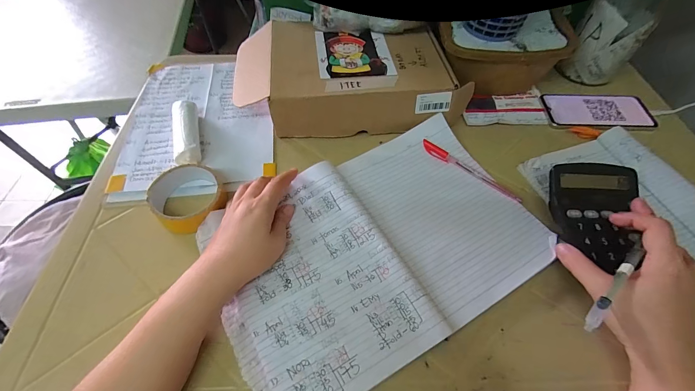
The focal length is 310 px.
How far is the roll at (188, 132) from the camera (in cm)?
44.7
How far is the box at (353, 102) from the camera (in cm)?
48.6
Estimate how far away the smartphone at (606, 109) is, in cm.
49.2
